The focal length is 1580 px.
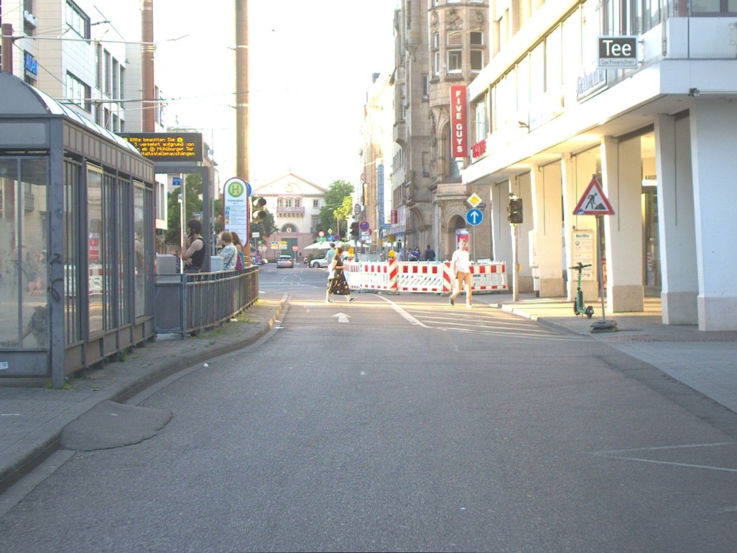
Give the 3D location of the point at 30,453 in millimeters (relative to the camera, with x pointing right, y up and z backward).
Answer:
(-2254, -1174, -10514)

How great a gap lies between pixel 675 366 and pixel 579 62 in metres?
21.0

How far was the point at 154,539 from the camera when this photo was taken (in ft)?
27.0

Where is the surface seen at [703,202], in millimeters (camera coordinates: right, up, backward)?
(6715, 1465, -31669)

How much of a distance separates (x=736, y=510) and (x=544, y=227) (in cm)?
4620

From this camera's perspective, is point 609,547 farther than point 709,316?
No

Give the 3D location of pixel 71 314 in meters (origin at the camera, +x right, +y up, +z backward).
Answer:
(-2.81, -0.36, -14.93)

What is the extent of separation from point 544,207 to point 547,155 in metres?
9.61

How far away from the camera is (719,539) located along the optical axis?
8596 mm

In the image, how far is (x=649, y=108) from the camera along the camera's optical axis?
3075cm

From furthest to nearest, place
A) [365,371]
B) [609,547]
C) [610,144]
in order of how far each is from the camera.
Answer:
[610,144], [365,371], [609,547]

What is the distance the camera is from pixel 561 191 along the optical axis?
49.6 metres

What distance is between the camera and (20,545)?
8.07 m

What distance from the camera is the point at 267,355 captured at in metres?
22.2

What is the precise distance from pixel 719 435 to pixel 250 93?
34.3m

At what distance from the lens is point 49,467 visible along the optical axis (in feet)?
35.1

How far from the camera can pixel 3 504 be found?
30.3ft

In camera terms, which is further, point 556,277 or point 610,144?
point 556,277

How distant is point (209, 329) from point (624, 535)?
16.3m

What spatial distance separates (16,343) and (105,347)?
199cm

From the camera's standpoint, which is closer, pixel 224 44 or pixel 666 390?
pixel 666 390

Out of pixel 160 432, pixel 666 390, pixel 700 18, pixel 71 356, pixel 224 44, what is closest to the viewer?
pixel 160 432

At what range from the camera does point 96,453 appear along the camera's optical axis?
1162cm
